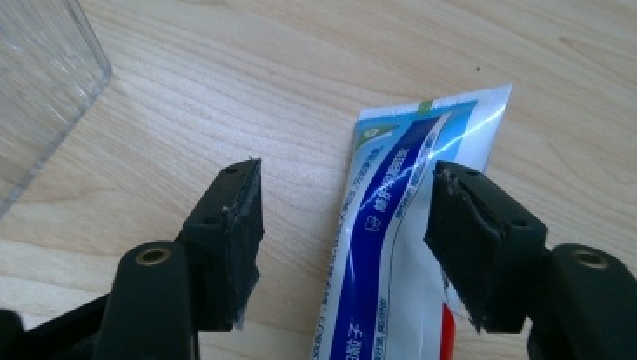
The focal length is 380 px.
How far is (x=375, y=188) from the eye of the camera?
4.52 inches

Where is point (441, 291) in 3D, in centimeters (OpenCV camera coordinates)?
(3.6, 3.3, 11.2)

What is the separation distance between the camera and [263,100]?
0.514 ft

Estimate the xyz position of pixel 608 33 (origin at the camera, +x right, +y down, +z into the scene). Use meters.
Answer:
(0.149, -0.075, 0.193)

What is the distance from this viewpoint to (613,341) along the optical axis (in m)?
0.051

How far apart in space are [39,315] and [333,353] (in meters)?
0.098

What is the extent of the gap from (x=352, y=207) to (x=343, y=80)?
7.3cm

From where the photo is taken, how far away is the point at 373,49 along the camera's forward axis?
0.172 meters

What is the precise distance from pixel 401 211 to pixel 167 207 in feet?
0.273

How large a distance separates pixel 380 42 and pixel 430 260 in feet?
0.348

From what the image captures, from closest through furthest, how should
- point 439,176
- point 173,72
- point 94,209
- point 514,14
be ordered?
1. point 439,176
2. point 94,209
3. point 173,72
4. point 514,14

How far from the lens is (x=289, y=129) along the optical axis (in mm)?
153

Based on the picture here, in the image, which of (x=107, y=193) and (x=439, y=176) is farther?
(x=107, y=193)

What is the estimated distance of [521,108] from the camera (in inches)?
6.72

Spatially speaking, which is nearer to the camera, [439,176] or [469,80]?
[439,176]

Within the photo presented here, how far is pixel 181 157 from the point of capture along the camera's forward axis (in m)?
0.144

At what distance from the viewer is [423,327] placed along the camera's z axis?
10.5cm
